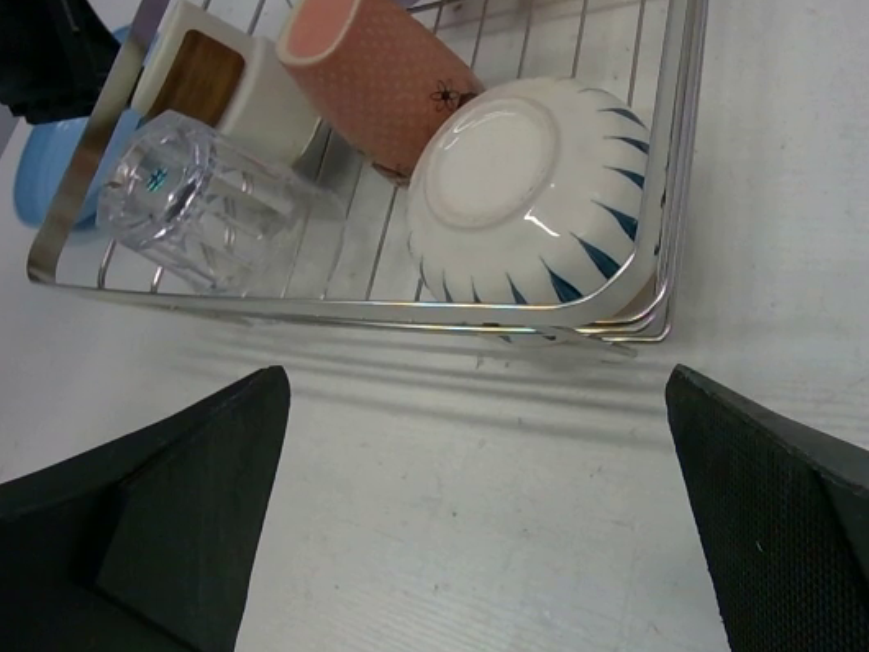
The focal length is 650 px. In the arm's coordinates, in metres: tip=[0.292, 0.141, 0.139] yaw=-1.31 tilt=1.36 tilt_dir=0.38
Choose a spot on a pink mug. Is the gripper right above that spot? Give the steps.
Pink mug: pixel (379, 77)
Where the gripper would land: (638, 456)
Gap right in the picture ≈ -0.061 m
Gap up in the picture ≈ 0.139 m
Picture right, in the arm's axes = (cos(yaw), sin(yaw)) = (cos(-1.31), sin(-1.31)) = (0.258, -0.966)
Picture up, in the arm's axes = (-sin(yaw), cos(yaw)) = (0.966, 0.258)
Move = gap right * picture right + gap up * picture up = -0.061 * (0.258, -0.966) + 0.139 * (0.966, 0.258) = (0.119, 0.095) m
New position = tip + move = (0.292, 0.141) + (0.119, 0.095) = (0.411, 0.236) m
Distance to move = sqrt(0.119^2 + 0.095^2) = 0.152 m
Lined up (within 0.02 m)? 0.152 >= 0.02, so no
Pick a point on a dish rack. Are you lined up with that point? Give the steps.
Dish rack: pixel (617, 20)
Where the gripper would land: (638, 456)
Gap right in the picture ≈ 0.014 m, ignoring height (the point only appears left of the landing spot because of the viewpoint)
Gap up in the picture ≈ 0.221 m
Picture right, in the arm's axes = (cos(yaw), sin(yaw)) = (cos(-1.31), sin(-1.31)) = (0.258, -0.966)
Picture up, in the arm's axes = (-sin(yaw), cos(yaw)) = (0.966, 0.258)
Move = gap right * picture right + gap up * picture up = 0.014 * (0.258, -0.966) + 0.221 * (0.966, 0.258) = (0.217, 0.043) m
New position = tip + move = (0.292, 0.141) + (0.217, 0.043) = (0.509, 0.184) m
Distance to move = sqrt(0.217^2 + 0.043^2) = 0.221 m
Lined up (within 0.02 m)? 0.221 >= 0.02, so no
